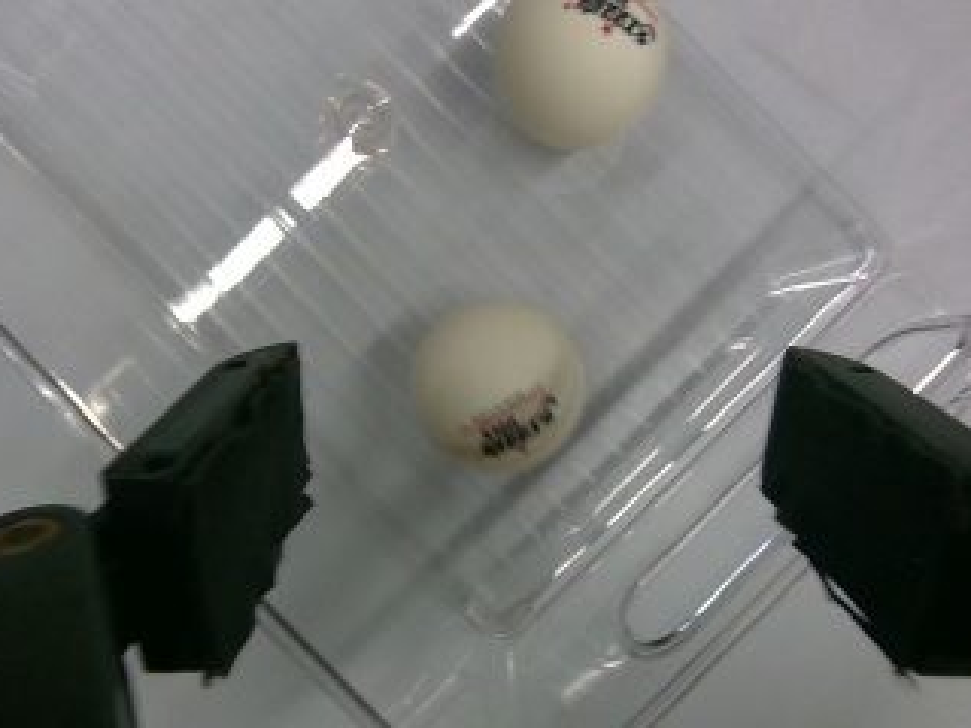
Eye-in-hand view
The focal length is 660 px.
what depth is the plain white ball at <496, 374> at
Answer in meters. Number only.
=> 0.151
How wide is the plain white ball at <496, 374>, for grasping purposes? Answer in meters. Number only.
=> 0.041
